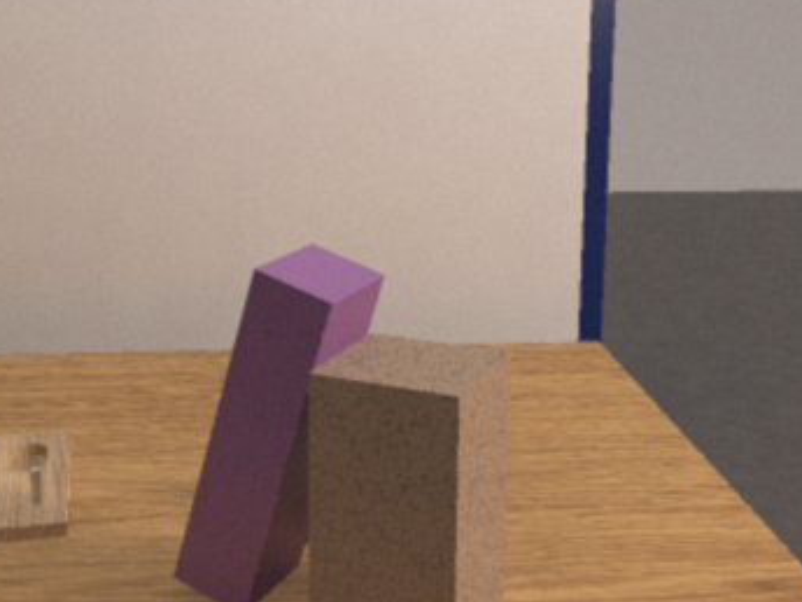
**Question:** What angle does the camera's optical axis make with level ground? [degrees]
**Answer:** 15 deg

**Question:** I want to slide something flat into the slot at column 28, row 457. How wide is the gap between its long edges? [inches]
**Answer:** 1 inch

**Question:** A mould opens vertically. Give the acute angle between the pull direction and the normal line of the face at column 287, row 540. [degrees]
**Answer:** 74 deg

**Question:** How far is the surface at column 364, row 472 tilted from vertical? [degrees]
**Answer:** 0 deg

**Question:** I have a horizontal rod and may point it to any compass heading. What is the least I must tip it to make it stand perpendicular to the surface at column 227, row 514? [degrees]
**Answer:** 0 deg

